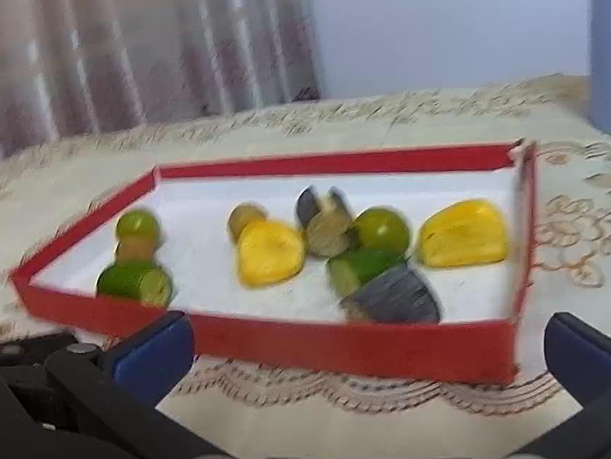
Q1. If the fingers spread to 2 cm, is the yellow fruit located at (470, 231) narrow enough for them?
A1. no

Q2. Which way, right or left, should the yellow fruit located at (470, 231) be shifted to be centred horizontally in the image?
A2. left

